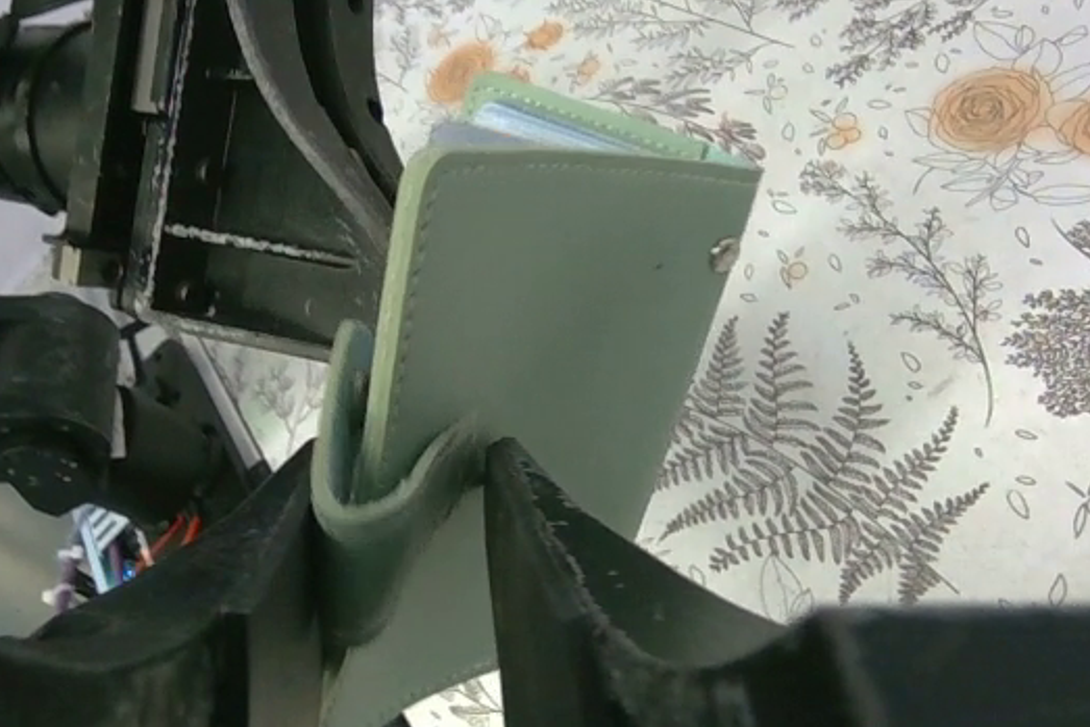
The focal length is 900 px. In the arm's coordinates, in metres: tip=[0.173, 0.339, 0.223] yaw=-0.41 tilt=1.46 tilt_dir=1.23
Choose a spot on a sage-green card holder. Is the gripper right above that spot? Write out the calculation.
Sage-green card holder: pixel (565, 296)
Spot straight below the gripper: (768, 685)
Gap right in the image ≈ 0.031 m, ignoring height (the point only appears left of the landing spot because of the viewpoint)
Gap up in the image ≈ 0.019 m
Image right, in the arm's axes = (cos(yaw), sin(yaw)) = (cos(-0.41), sin(-0.41)) = (0.917, -0.399)
Image up, in the arm's axes = (-sin(yaw), cos(yaw)) = (0.399, 0.917)
Move = gap right × image right + gap up × image up = 0.031 × (0.917, -0.399) + 0.019 × (0.399, 0.917) = (0.036, 0.005) m
Target = tip + move = (0.173, 0.339) + (0.036, 0.005) = (0.209, 0.344) m
Distance to move = √(0.036² + 0.005²) = 0.036 m
Lined up (within 0.02 m)? 0.036 ≥ 0.02, so no
